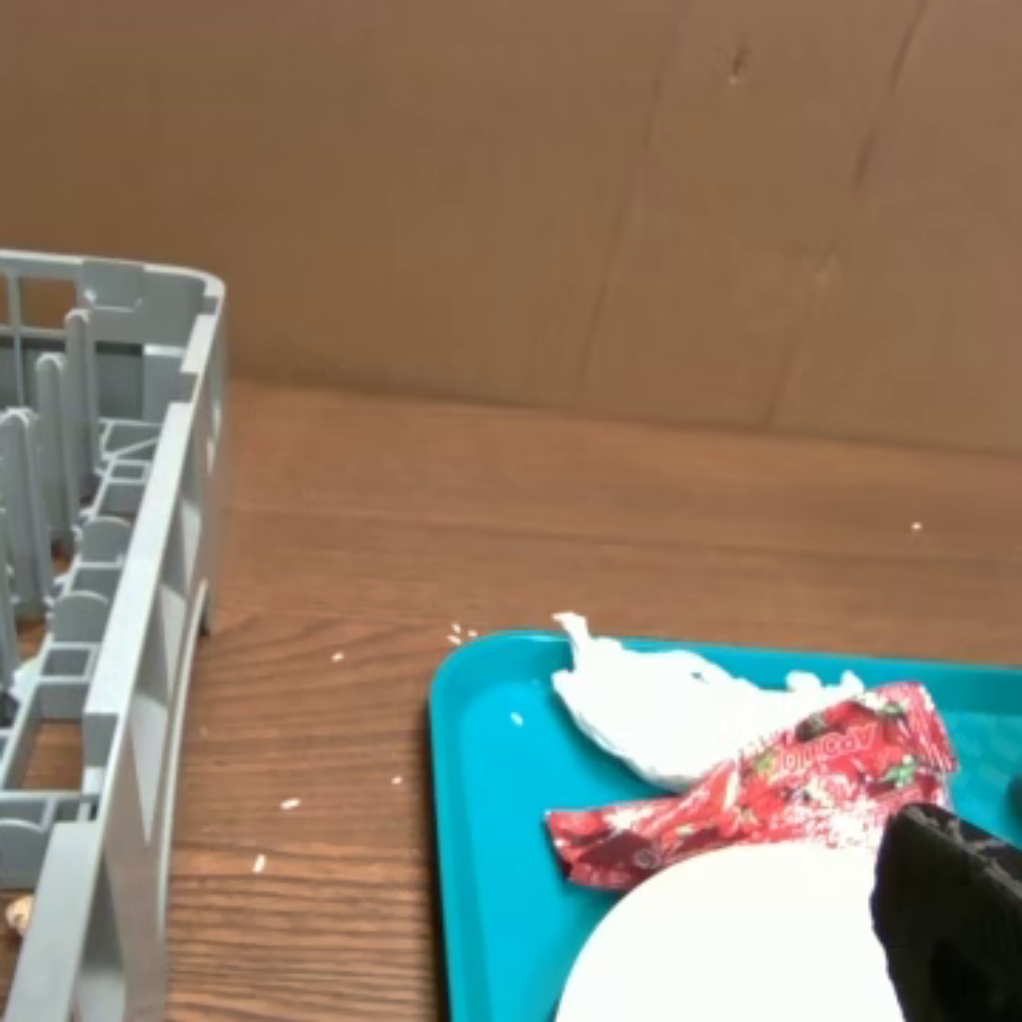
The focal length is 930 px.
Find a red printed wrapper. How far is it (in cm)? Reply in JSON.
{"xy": [838, 770], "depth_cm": 30.7}
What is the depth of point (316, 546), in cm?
45.0
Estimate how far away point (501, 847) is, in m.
0.30
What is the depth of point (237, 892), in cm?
27.8
